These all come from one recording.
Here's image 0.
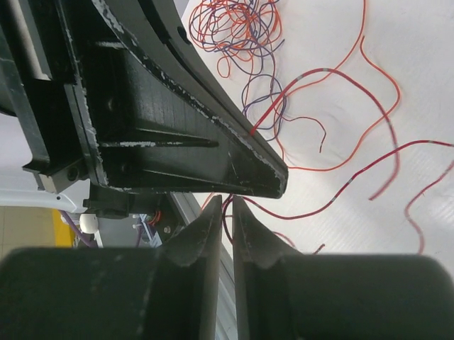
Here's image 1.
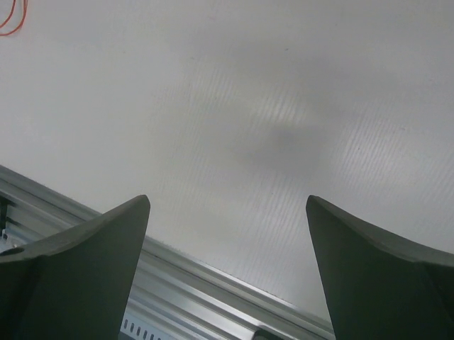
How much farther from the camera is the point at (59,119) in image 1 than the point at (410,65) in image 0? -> 9.7 centimeters
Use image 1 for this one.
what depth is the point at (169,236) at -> 34.9 centimeters
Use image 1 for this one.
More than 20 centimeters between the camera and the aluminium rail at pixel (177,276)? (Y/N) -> Y
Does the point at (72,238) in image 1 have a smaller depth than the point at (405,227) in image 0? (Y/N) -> Y
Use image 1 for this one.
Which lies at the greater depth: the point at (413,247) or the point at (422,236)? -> the point at (422,236)
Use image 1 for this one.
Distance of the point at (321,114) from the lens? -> 27.1 centimeters
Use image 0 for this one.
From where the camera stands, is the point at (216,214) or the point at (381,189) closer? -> the point at (216,214)
